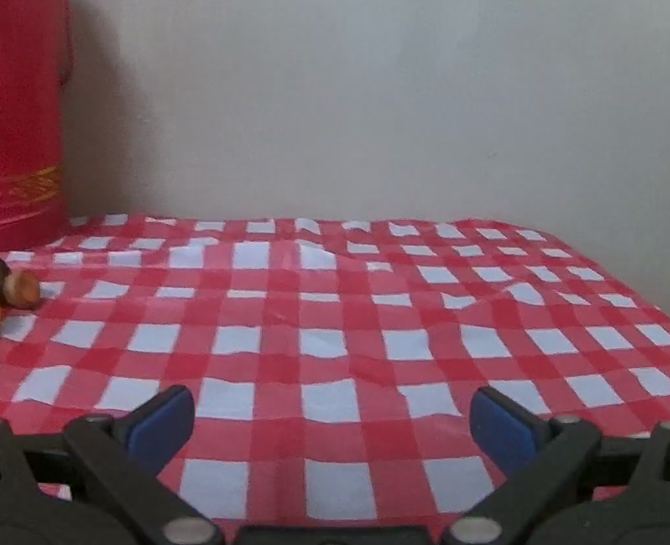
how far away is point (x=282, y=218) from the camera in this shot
~57.5 centimetres
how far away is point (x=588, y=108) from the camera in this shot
~55.9 centimetres
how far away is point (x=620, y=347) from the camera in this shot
~32.0 centimetres
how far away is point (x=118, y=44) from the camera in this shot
~47.8 centimetres
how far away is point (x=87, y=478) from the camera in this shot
~7.0 centimetres
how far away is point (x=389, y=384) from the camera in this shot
~27.4 centimetres
